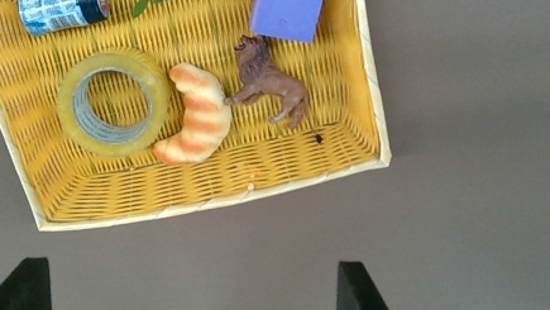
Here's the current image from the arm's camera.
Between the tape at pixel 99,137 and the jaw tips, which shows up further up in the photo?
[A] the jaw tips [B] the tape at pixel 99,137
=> [B] the tape at pixel 99,137
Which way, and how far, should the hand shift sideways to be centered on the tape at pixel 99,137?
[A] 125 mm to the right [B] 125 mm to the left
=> [B] 125 mm to the left
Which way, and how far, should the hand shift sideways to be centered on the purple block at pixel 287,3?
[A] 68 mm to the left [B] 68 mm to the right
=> [B] 68 mm to the right
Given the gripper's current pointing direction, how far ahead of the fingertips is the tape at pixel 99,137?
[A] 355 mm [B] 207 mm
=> [A] 355 mm
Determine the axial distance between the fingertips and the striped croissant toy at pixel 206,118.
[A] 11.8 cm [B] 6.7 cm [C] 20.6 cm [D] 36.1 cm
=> [D] 36.1 cm
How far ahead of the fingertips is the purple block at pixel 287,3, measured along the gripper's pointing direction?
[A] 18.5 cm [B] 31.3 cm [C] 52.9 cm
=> [B] 31.3 cm
